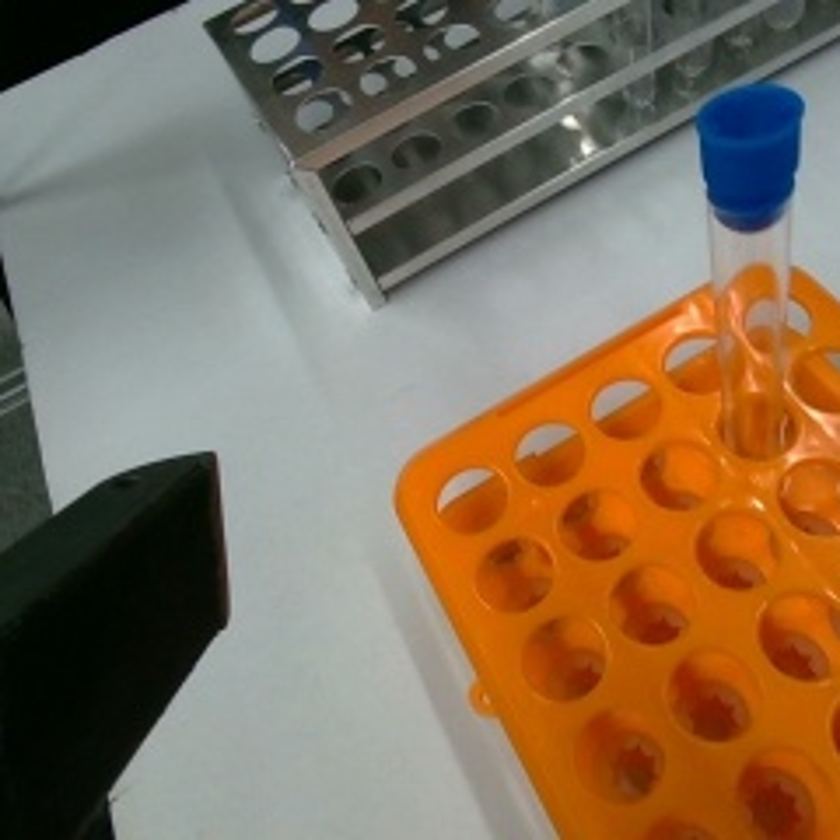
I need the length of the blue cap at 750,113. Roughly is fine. 22 millimeters
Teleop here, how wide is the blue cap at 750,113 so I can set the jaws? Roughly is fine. 15 millimeters
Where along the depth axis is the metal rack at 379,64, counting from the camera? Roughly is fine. 248 millimeters
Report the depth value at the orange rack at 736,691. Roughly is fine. 156 millimeters
